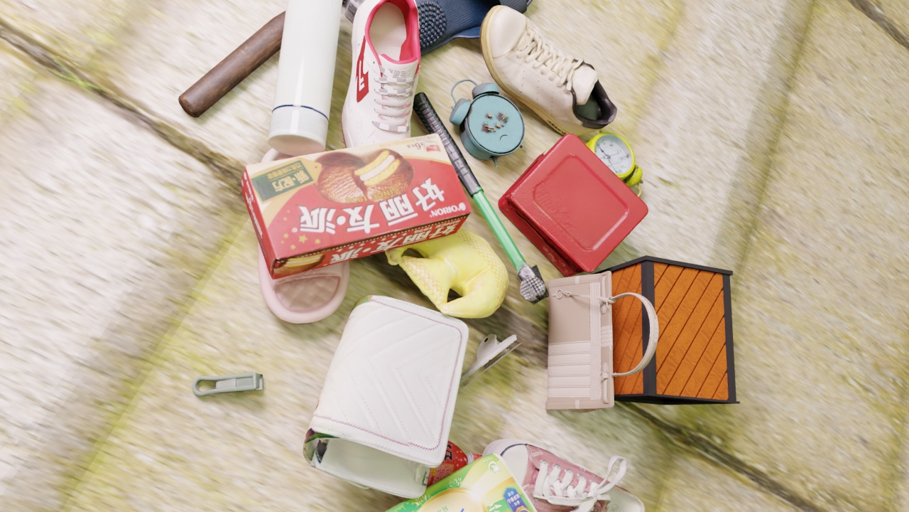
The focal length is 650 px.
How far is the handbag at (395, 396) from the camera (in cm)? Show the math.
Edge pixels: (421, 306), (362, 486)
Actual size across the line of sight ≈ 20.7 cm
Apparent size = √((421 − 362)² + (486 − 306)²) = 189 px
Distance = focal length × actual size / apparent size = 650 × 20.7 / 189 = 71.2 cm
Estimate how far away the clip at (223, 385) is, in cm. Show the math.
Edge pixels: (191, 387), (263, 380)
Actual size across the line of sight ≈ 7.9 cm
Apparent size = √((263 − 191)² + (387 − 380)²) = 72 px
Distance = focal length × actual size / apparent size = 650 × 7.9 / 72 = 71.3 cm
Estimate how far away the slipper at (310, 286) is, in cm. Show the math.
Edge pixels: (284, 154), (284, 321)
Actual size across the line of sight ≈ 19.7 cm
Apparent size = 321 − 154 = 167 px
Distance = focal length × actual size / apparent size = 650 × 19.7 / 167 = 76.7 cm
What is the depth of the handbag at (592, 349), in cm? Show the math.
Edge pixels: (604, 271), (604, 408)
Actual size across the line of sight ≈ 17.0 cm
Apparent size = 408 − 271 = 137 px
Distance = focal length × actual size / apparent size = 650 × 17.0 / 137 = 80.7 cm
